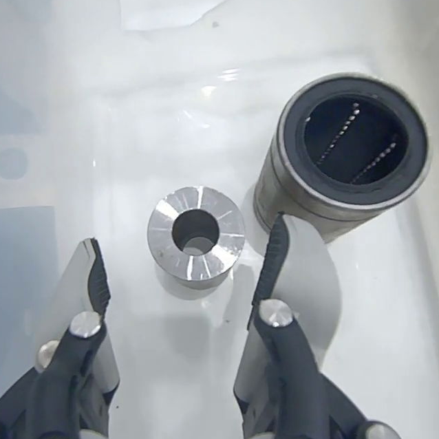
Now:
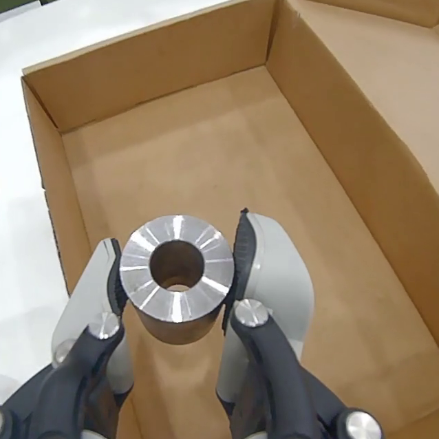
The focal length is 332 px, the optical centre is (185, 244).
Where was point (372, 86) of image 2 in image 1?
out of view
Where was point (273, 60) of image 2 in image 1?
out of view
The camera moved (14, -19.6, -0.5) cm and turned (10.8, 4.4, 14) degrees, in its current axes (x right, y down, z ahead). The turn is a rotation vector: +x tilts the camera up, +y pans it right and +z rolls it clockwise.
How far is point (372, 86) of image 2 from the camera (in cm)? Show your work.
Same point in image 1: out of view, so can't triangulate
Estimated depth ≈ 21.0 cm
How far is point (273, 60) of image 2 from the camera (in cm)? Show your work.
Same point in image 1: out of view, so can't triangulate
Estimated depth ≈ 28.7 cm
